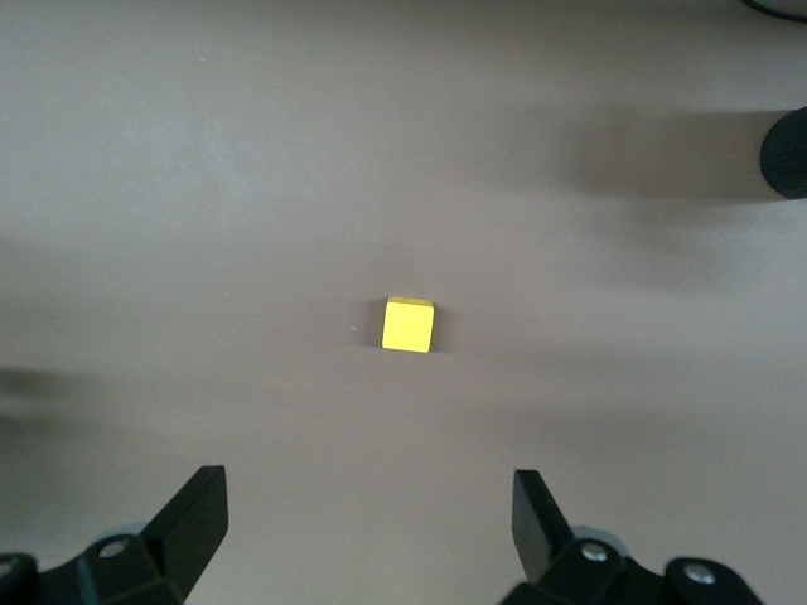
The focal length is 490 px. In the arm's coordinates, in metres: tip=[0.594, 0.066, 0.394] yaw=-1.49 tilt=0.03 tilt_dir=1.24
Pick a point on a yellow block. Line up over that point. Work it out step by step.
Yellow block: pixel (410, 315)
Where the gripper would land: (401, 326)
Gap right in the image ≈ 0.010 m
Gap up in the image ≈ 0.011 m
Image right, in the arm's axes = (cos(yaw), sin(yaw)) = (cos(-1.49), sin(-1.49)) = (0.081, -0.997)
Image up, in the arm's axes = (-sin(yaw), cos(yaw)) = (0.997, 0.081)
Move = gap right * image right + gap up * image up = 0.010 * (0.081, -0.997) + 0.011 * (0.997, 0.081) = (0.012, -0.009) m
New position = tip + move = (0.594, 0.066) + (0.012, -0.009) = (0.606, 0.057) m
Length of the move = sqrt(0.012^2 + (-0.009)^2) = 0.015 m
Lined up before the move (within 0.02 m)? 0.015 < 0.02, so yes
